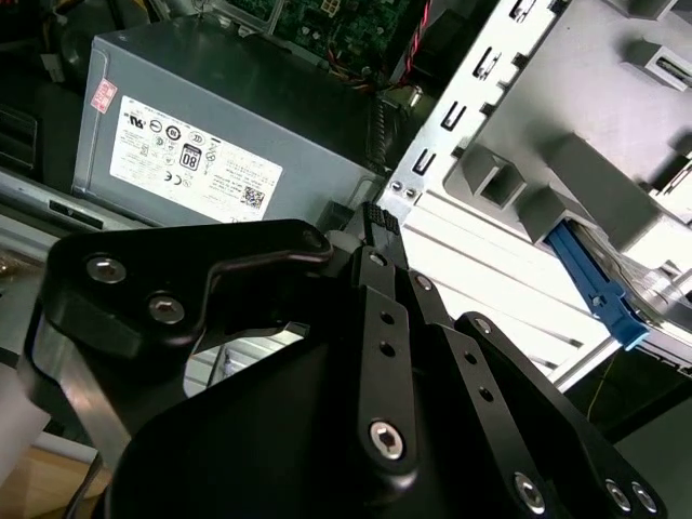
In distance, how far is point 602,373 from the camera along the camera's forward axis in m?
1.606

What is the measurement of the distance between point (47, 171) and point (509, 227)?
35.3 cm

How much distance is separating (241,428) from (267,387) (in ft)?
0.033

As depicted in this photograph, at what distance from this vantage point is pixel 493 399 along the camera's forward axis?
3.29 inches

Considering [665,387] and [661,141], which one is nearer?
[661,141]

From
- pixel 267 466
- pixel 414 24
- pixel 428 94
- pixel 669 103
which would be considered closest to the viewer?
pixel 267 466

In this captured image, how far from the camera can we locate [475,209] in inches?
15.13

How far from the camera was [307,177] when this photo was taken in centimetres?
20.6

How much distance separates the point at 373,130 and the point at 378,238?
13.2 centimetres

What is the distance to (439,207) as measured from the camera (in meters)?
0.385

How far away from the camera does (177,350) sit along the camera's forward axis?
0.227 ft

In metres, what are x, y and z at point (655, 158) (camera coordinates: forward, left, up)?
(0.340, -0.250, 0.080)

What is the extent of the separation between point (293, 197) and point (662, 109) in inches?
11.80

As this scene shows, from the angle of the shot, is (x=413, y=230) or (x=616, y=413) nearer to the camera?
(x=413, y=230)

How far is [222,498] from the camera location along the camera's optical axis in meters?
0.054

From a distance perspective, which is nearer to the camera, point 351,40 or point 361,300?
point 361,300

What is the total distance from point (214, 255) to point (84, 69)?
0.326 metres

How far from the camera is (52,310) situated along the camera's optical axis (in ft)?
0.228

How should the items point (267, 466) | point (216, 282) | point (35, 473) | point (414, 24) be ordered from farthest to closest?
point (35, 473)
point (414, 24)
point (216, 282)
point (267, 466)

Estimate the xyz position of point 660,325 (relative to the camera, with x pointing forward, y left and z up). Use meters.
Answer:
(0.252, -0.188, -0.041)

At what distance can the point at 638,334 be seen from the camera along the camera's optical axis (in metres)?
0.238

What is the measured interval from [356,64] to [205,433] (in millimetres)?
295

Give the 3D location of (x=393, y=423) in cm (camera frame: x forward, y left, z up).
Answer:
(6.7, -0.8, -2.6)
